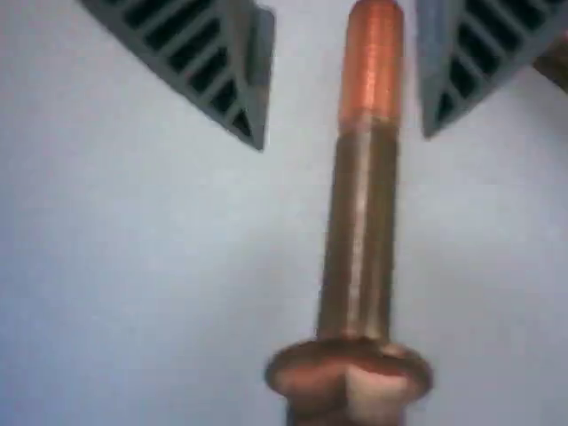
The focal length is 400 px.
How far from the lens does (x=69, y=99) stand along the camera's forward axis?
129mm

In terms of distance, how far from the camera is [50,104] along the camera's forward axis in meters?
0.130

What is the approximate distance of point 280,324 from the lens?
171 millimetres

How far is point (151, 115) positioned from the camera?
13.0 cm

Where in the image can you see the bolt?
(359, 231)

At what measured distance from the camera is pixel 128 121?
0.132 meters

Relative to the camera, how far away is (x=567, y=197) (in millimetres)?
136

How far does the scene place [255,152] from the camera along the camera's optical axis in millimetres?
134

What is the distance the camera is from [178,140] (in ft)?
0.439

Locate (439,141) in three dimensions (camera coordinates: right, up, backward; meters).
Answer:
(0.053, 0.021, -0.129)
